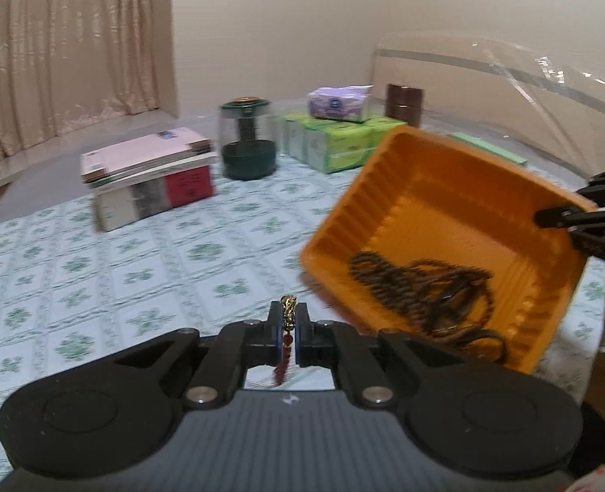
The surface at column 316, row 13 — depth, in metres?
1.259 m, roughly.
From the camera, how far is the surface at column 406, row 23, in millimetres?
The depth is 1352 mm.
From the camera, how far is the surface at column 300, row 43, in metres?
Close to 1.312 m.
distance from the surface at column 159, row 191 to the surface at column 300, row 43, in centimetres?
Around 130.0 cm, point to point.
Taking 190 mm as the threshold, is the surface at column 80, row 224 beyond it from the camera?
yep
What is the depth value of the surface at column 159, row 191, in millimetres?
Looks like 471 mm.
